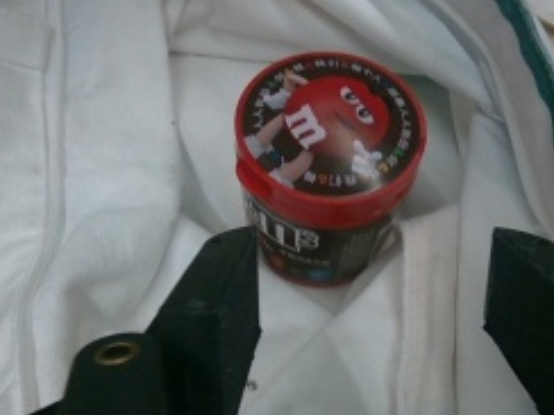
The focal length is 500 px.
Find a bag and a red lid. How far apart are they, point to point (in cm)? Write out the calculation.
Bag: pixel (119, 48), depth ≈ 23.7 cm
Red lid: pixel (330, 119), depth ≈ 16.1 cm
Gap in the image plane ≈ 11.4 cm
Depth gap = 23.7 − 16.1 = 7.6 cm
Straight-line distance = √(gap in the image plane² + depth gap²) = √(11.4² + 7.6²) = 13.7 cm
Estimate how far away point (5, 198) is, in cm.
18.3
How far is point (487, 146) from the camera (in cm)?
20.1
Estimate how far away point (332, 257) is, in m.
0.180
